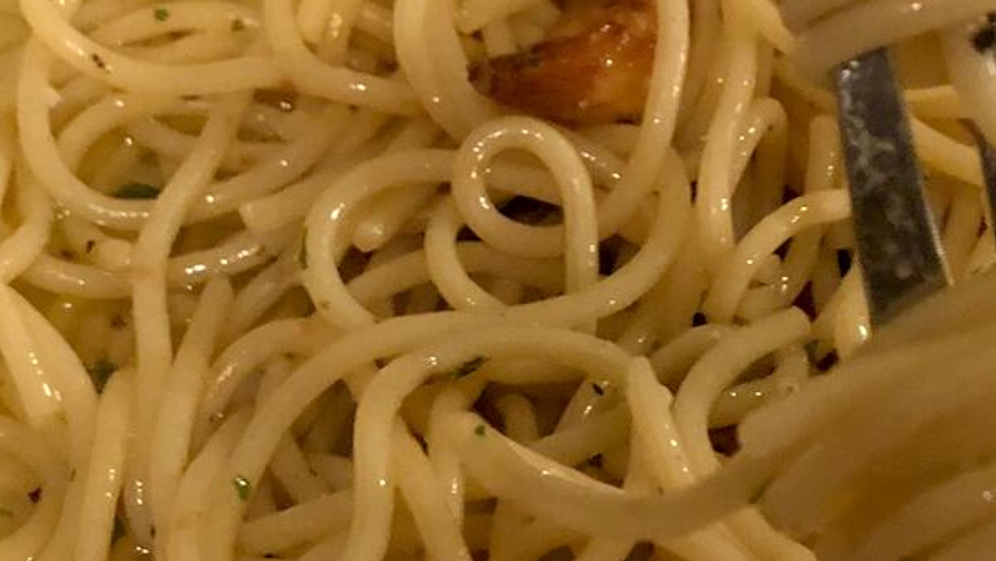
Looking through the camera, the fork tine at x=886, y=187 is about 16.6 centimeters away.
